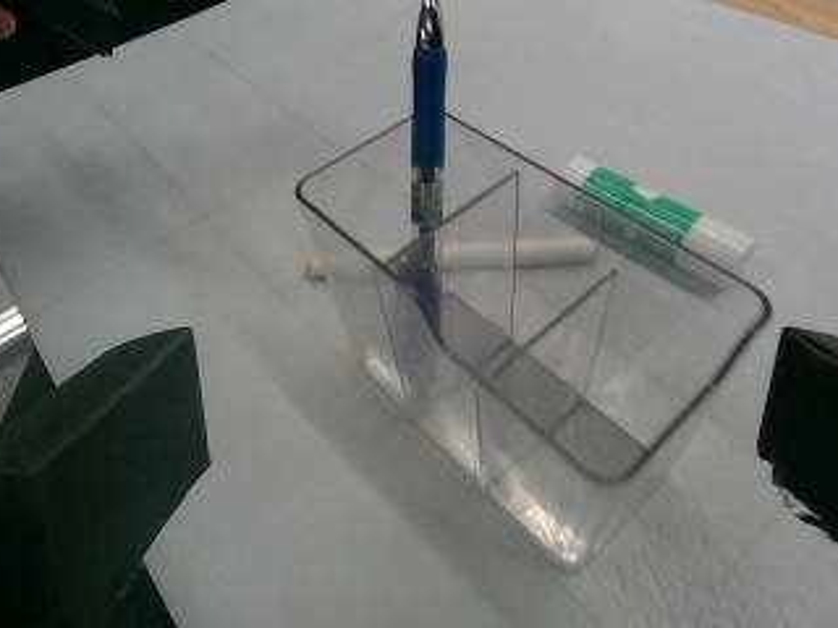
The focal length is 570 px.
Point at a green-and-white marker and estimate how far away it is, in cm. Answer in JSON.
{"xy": [690, 228], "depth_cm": 25.4}
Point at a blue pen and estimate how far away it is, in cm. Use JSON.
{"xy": [430, 58], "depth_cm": 18.1}
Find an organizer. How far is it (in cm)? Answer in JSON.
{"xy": [561, 404], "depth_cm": 23.0}
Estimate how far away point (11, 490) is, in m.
0.05
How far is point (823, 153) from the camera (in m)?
0.31
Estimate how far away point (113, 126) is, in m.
0.40
